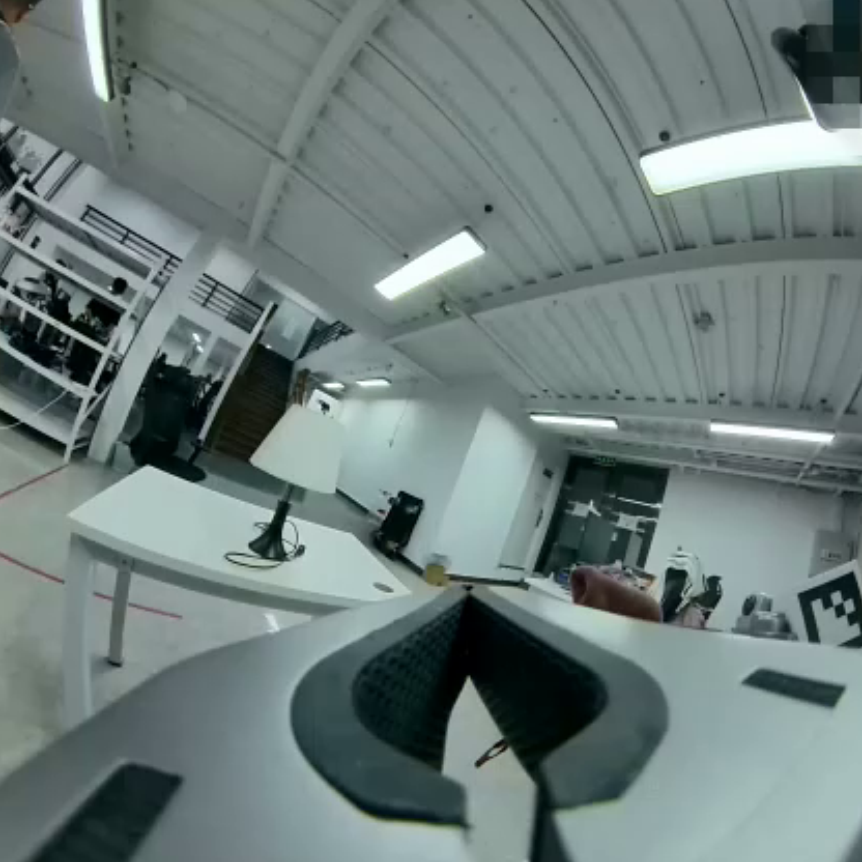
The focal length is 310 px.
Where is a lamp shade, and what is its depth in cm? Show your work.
Pixel: (301, 450)
Opposite edges: (269, 432), (338, 462)
Size in the image = sqrt((338 - 269)^2 + (462 - 432)^2) = 75 px
Physical size: about 17.3 cm
Distance = focal length * physical size / size in the image = 310 * 17.3 / 75 = 71.5 cm
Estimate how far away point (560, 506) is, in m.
5.18
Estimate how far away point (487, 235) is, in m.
2.07
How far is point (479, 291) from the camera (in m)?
2.73
